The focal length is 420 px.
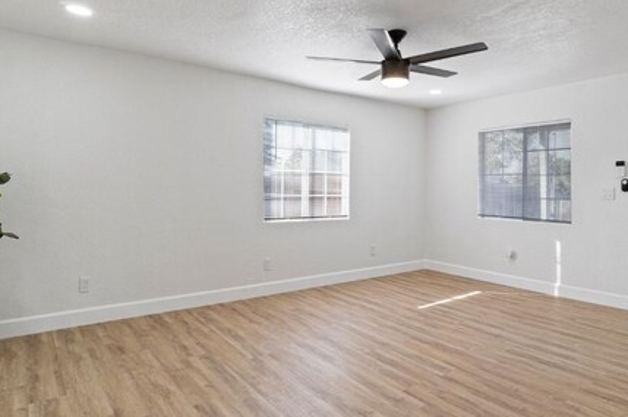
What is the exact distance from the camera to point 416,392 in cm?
275

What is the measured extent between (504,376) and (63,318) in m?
3.86

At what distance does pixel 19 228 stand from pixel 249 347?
231 centimetres

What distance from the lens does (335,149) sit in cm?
587

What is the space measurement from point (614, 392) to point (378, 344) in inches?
67.5

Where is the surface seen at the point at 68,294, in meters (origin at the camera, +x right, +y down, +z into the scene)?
(-2.29, 0.80, 4.14)

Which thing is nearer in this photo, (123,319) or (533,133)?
(123,319)

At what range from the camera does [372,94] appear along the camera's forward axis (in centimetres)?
576

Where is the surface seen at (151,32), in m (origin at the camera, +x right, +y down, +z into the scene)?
(-1.41, -1.55, 3.71)

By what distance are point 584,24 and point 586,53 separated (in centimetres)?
82

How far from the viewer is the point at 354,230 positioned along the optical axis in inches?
239

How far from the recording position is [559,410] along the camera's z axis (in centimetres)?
247

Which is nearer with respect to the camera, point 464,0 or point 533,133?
point 464,0

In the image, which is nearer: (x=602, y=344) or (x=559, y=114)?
(x=602, y=344)

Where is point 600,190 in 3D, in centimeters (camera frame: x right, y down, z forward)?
(341, -21, 466)

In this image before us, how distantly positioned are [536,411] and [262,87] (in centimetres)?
430

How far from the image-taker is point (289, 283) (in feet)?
17.8

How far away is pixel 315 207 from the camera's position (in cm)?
572

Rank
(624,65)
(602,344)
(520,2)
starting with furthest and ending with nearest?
(624,65)
(602,344)
(520,2)

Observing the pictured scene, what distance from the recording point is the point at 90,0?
10.2 ft

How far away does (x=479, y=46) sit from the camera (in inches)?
112

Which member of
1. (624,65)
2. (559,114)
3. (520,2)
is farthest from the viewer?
(559,114)

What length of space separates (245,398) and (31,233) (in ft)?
8.56
